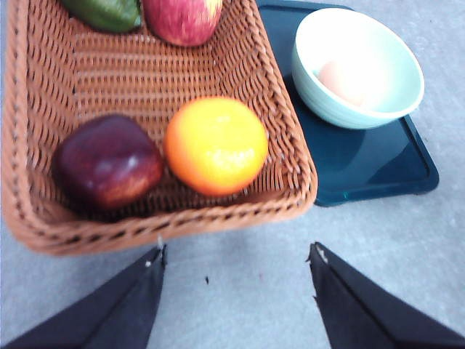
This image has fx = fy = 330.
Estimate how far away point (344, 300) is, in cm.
9.3
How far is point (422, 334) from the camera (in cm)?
7.1
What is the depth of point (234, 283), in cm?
25.5
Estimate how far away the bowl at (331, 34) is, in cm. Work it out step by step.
Physical span ≈ 13.9 cm
Opposite edges: (292, 56), (424, 85)
Span in the image = √((424 - 292)² + (85 - 56)²) = 135 px
Distance from the camera = focal length × physical span / span in the image = 330 × 13.9 / 135 = 34.0 cm
